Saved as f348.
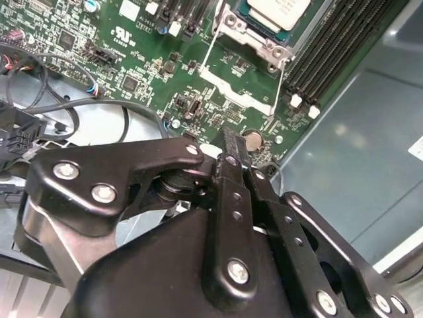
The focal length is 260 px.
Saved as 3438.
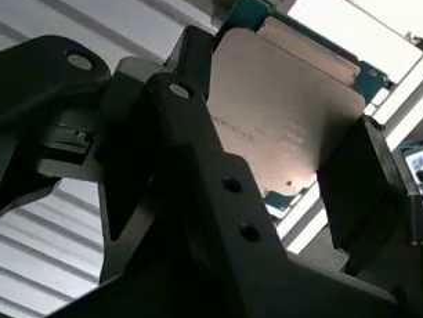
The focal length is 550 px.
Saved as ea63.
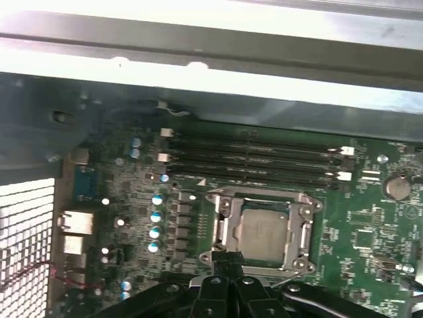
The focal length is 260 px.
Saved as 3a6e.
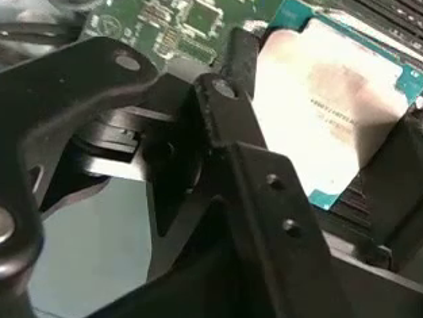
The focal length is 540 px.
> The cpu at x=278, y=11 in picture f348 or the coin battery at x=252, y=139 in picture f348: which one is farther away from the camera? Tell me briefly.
The coin battery.
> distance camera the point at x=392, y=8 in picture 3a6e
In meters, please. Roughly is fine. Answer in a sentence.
It's 0.26 metres away.
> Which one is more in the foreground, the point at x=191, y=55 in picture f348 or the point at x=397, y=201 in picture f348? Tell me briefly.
The point at x=397, y=201 in picture f348, it seems.
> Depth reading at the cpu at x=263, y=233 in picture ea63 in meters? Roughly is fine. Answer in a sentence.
I'd say 0.23 metres.
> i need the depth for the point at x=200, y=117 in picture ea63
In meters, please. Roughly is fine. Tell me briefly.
Estimated at 0.23 metres.
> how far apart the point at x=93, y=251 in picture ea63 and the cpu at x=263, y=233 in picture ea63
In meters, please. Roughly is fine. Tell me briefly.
Best guess: 0.15 metres.
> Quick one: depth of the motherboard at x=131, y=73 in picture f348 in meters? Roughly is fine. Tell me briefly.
0.23 metres from the camera.
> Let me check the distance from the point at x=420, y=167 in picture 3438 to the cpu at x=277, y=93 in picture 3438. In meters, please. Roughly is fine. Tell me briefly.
Roughly 1.35 metres in a straight line.
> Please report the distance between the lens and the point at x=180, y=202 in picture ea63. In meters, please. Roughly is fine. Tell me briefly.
Close to 0.23 metres.
